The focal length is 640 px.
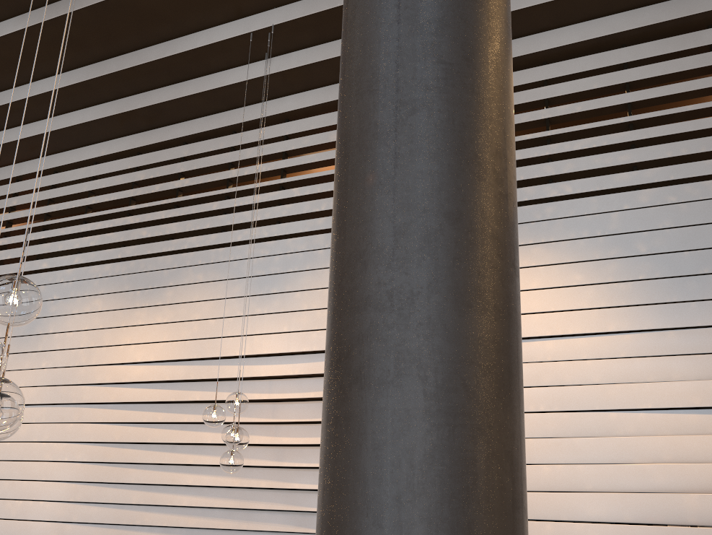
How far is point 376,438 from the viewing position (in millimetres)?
1004

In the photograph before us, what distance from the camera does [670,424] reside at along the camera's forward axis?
3980mm

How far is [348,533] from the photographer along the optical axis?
3.20 feet

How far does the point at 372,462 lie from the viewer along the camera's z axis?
0.99 metres

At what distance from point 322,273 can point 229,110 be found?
217 centimetres

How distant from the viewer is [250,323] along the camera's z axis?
547 centimetres

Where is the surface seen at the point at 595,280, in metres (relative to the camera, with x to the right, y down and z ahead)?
(1.69, 0.10, 4.52)

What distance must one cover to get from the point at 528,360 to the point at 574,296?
1.83ft

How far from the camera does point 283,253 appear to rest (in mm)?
5611

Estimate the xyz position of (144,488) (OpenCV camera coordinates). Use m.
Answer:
(-1.91, 1.99, 5.56)

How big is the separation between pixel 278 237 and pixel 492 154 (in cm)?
462

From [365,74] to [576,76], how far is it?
177 inches

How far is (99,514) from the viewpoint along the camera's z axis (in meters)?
5.55

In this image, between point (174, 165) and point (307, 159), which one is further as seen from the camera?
point (174, 165)

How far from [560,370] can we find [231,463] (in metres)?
2.38

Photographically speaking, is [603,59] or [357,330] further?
[603,59]

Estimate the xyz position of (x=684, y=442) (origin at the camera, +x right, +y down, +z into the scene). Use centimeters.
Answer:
(200, 107, 380)

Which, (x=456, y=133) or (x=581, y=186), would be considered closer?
(x=456, y=133)

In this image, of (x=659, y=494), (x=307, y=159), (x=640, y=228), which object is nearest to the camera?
(x=659, y=494)

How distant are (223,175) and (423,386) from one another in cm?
557

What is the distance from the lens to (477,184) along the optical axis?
117 centimetres

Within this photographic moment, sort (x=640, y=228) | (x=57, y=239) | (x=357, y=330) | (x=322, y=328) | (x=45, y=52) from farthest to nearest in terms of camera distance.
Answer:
(x=57, y=239) → (x=45, y=52) → (x=322, y=328) → (x=640, y=228) → (x=357, y=330)

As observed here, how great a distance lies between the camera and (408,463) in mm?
970
